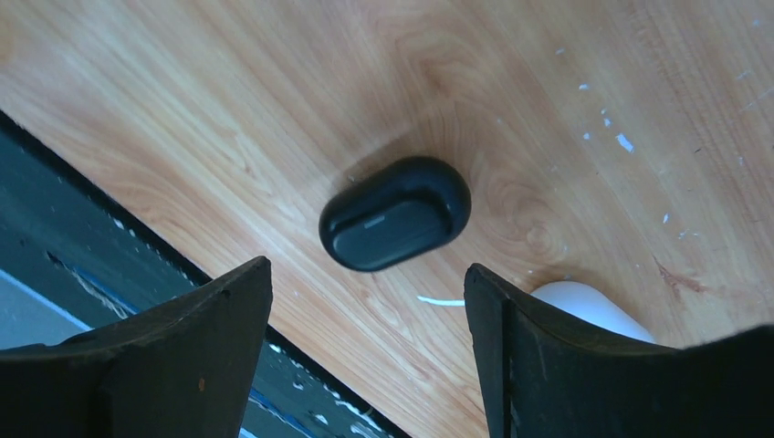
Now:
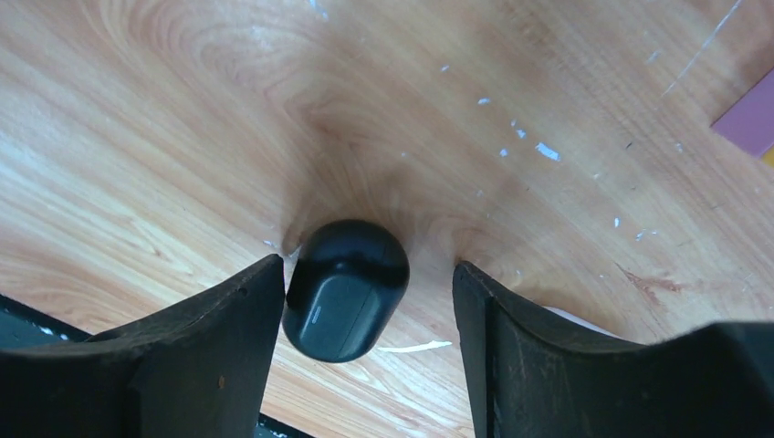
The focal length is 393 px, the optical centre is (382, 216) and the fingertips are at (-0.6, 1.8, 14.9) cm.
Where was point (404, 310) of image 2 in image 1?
[447, 259]
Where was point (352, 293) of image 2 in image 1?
[413, 217]
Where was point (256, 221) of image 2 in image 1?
[347, 154]
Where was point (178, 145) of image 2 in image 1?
[302, 73]
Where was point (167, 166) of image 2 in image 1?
[285, 91]
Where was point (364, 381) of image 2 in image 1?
[393, 326]
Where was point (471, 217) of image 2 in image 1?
[539, 189]
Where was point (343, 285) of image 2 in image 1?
[408, 207]
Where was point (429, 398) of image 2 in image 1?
[447, 353]
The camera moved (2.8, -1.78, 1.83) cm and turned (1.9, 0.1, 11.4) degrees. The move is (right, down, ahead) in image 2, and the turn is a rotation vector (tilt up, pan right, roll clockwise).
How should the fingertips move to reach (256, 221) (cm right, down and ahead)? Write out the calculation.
In image 1: (347, 154)
Lens distortion: small
Corrected for the turn = (347, 154) rotated by (-1.9, -0.1, -11.4) degrees = (336, 175)
Disparity in x = 336 - 256 = 80 px
Pixels from centre = 336 - 382 = -46 px
Depth = (focal length * move right - pixels from centre * move ahead) / disparity = (393 * 2.8 - (-46) * 1.83) / 80 = (1100.4 - (-84.18)) / 80 = 1184.58 / 80 = 14.8 cm
Right of the camera = (x - centre x) * depth / focal length = (256 - 382) * 14.8 / 393 = -4.7 cm
Down from the camera = (y - centre y) * depth / focal length = (221 - 216) * 14.8 / 393 = 0.2 cm
From the fingertips = (right, down, depth) - fingertips = (-4.7, 0.2, 14.8) - (-0.6, 1.8, 14.9) = (-4.1, -1.6, -0.1) cm
Between the fingers? maybe
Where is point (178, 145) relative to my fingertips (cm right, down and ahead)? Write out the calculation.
In image 1: (302, 73)
Lens distortion: small
Corrected for the turn = (302, 73) rotated by (-1.9, -0.1, -11.4) degrees = (277, 106)
Disparity in x = 277 - 178 = 99 px
Pixels from centre = 277 - 382 = -105 px
Depth = (focal length * move right - pixels from centre * move ahead) / disparity = (393 * 2.8 - (-105) * 1.83) / 99 = (1100.4 - (-192.15)) / 99 = 1292.55 / 99 = 13.1 cm
Right of the camera = (x - centre x) * depth / focal length = (178 - 382) * 13.1 / 393 = -6.8 cm
Down from the camera = (y - centre y) * depth / focal length = (145 - 216) * 13.1 / 393 = -2.4 cm
From the fingertips = (right, down, depth) - fingertips = (-6.8, -2.4, 13.1) - (-0.6, 1.8, 14.9) = (-6.2, -4.2, -1.8) cm
Between the fingers? no
